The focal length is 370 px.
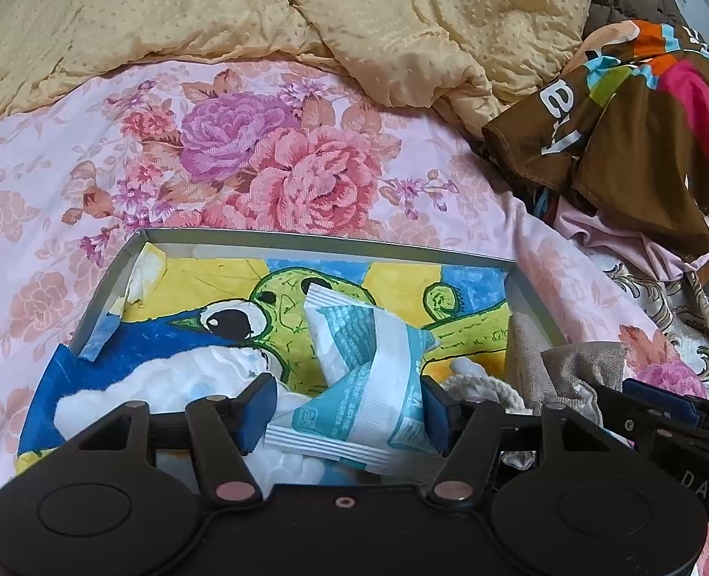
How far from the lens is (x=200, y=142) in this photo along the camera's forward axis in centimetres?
34.0

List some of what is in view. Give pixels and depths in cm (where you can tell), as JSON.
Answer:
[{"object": "fluffy white wad", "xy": [167, 380]}, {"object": "rumpled yellow quilt", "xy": [292, 12], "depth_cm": 40.0}, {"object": "brown multicoloured garment", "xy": [640, 141], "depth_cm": 30.6}, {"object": "floral bedsheet", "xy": [262, 161], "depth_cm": 35.6}]

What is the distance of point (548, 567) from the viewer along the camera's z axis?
3.8cm

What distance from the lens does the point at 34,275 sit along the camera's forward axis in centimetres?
20.0

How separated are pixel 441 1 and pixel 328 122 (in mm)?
373

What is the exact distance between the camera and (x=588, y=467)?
0.06 metres

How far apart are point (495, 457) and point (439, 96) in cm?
45.5

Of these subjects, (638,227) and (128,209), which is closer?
(128,209)

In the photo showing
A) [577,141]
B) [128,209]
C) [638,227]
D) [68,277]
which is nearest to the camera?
[68,277]

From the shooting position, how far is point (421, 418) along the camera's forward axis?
12.3 cm

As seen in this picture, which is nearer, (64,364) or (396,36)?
(64,364)

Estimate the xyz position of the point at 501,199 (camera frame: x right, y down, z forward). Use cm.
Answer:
(18.3, -11.0, 43.1)

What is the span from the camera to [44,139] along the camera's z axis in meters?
0.27

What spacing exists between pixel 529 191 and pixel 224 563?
480mm

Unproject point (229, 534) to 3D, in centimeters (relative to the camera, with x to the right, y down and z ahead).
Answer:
(-2.0, 4.0, 4.8)

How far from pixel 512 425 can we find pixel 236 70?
0.46 m

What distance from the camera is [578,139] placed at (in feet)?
1.30

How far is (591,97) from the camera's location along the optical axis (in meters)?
0.38
